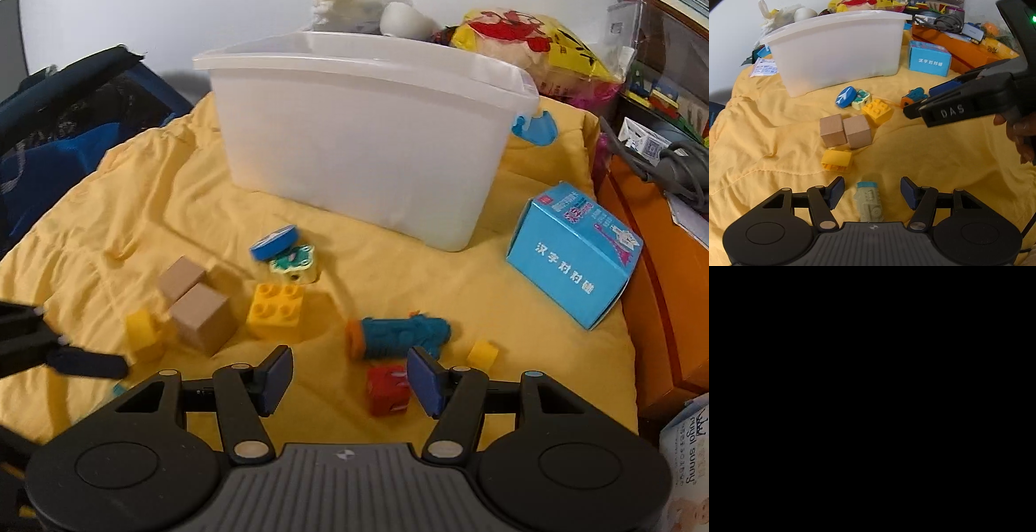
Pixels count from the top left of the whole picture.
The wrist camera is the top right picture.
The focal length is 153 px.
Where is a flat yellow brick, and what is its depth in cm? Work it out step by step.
Pixel: (836, 159)
Endpoints: (821, 159), (852, 161)
Span in the image = sqrt((852 - 821)**2 + (161 - 159)**2) = 31 px
Physical span ~ 3.5 cm
Distance = focal length * physical span / span in the image = 153 * 3.5 / 31 = 17.3 cm
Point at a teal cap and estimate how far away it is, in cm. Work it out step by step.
Pixel: (867, 184)
Endpoints: (856, 185), (877, 184)
Span in the image = sqrt((877 - 856)**2 + (185 - 184)**2) = 21 px
Physical span ~ 2.0 cm
Distance = focal length * physical span / span in the image = 153 * 2.0 / 21 = 14.6 cm
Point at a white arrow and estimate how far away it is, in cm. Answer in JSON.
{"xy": [844, 96], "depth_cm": 22.5}
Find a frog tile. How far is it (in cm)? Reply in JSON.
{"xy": [861, 99], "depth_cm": 22.8}
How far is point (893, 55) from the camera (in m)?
0.26
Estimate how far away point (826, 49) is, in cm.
20.8
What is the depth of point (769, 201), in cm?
7.2
